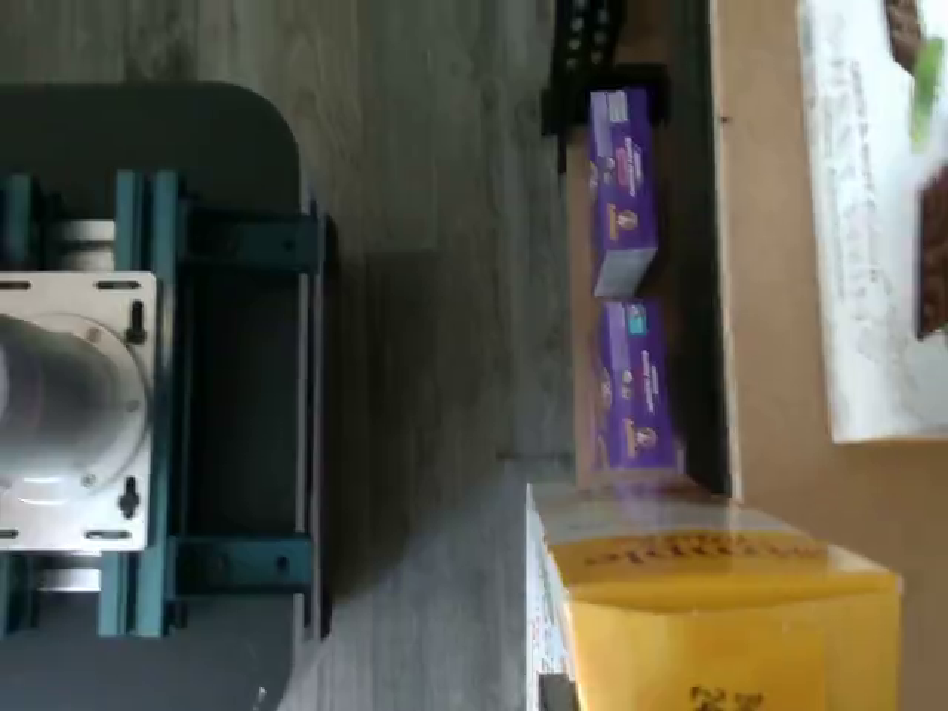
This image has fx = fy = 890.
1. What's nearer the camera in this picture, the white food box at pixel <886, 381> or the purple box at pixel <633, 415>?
white food box
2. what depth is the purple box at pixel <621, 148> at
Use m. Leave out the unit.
0.759
